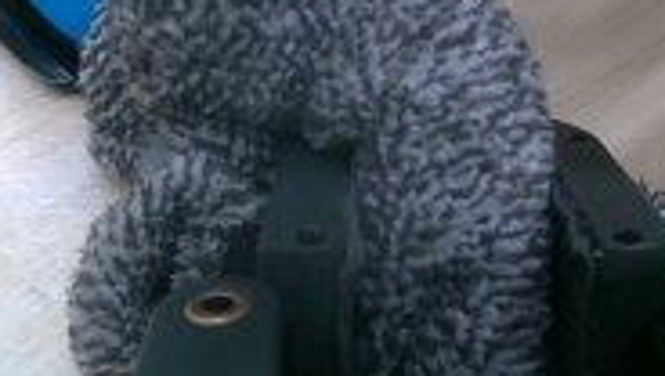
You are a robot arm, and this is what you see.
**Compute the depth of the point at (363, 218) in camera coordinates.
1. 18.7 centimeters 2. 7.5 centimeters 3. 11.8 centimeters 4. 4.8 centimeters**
2

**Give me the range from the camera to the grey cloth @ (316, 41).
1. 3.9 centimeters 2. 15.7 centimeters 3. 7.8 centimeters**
3

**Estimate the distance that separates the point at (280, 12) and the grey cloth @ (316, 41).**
0.5 centimeters

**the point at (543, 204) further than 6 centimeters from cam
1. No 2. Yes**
2

